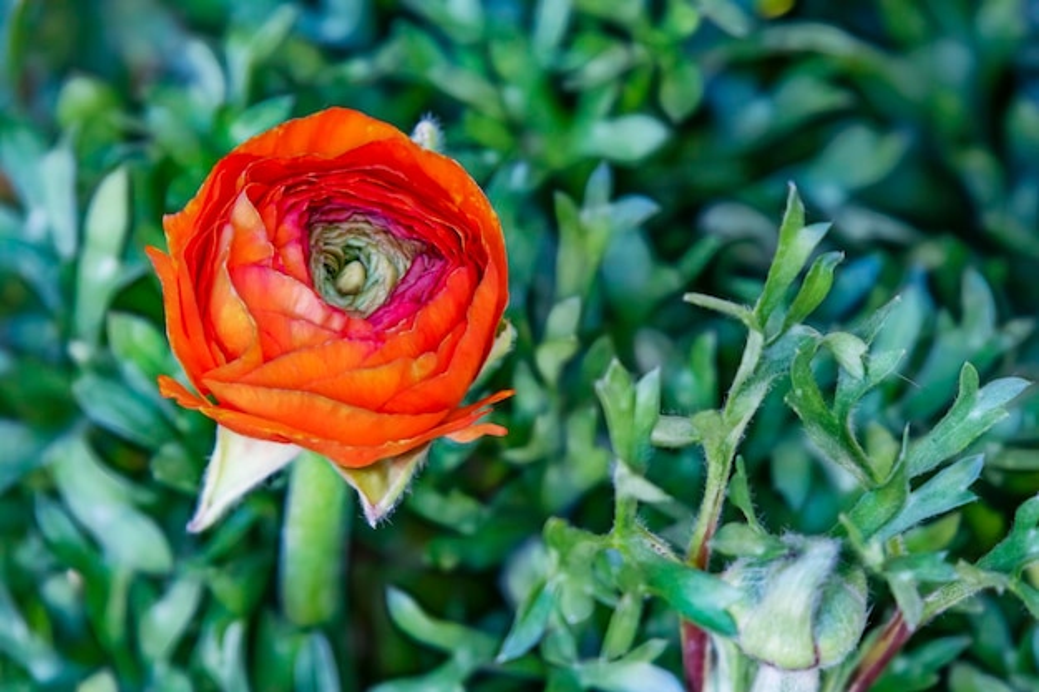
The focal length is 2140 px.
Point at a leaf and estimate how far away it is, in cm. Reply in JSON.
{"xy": [102, 254], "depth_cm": 40.7}
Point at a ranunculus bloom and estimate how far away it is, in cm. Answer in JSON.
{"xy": [332, 301], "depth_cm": 33.4}
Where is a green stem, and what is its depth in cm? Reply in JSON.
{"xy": [314, 543], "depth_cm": 38.0}
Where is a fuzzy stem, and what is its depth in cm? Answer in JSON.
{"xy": [717, 495], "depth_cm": 33.5}
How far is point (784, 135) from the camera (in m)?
0.46
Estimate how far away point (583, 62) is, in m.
0.43
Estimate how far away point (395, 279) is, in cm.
34.0
